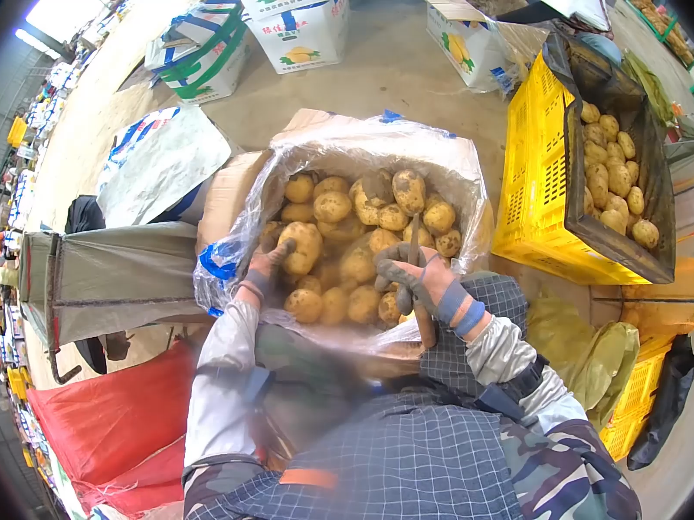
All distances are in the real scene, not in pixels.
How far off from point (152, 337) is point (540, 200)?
1.554 metres

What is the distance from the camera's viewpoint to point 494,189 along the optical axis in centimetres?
112.0

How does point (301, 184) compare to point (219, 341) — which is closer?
point (219, 341)

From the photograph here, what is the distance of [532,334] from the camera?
1.786 feet

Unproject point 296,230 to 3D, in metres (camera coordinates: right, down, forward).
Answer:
(-0.099, -0.058, 0.513)

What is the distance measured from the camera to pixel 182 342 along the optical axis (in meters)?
0.918

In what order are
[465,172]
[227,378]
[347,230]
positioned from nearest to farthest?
[227,378]
[465,172]
[347,230]

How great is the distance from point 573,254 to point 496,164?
0.770 m

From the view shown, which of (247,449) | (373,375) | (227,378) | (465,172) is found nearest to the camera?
(247,449)

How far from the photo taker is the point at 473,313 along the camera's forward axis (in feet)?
0.967

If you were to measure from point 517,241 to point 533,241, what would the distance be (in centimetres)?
6.7

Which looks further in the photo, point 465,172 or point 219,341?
point 465,172

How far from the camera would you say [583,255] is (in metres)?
0.441

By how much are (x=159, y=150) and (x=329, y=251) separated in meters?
0.604

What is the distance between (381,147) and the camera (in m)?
0.482

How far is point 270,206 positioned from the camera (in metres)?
0.602

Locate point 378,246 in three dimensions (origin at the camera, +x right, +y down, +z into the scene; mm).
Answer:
(58, -26, 500)

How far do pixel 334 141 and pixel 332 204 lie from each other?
0.134m

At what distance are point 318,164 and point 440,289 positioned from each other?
1.258 ft

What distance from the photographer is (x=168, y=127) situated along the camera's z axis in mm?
623

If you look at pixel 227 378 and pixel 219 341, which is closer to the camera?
pixel 227 378

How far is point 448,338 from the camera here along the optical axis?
0.388 m

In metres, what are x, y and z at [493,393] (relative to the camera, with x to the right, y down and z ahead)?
(0.188, 0.173, 0.276)
